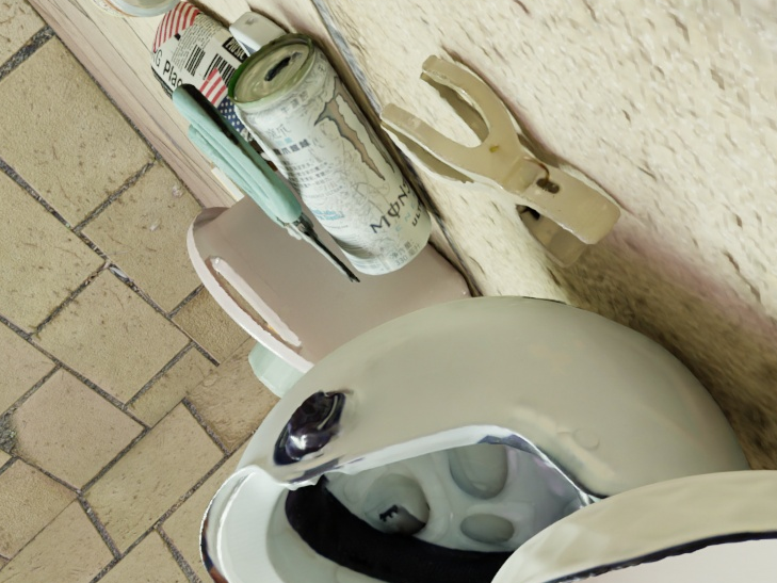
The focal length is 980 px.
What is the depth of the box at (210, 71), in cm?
69.5
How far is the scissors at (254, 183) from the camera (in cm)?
61.3
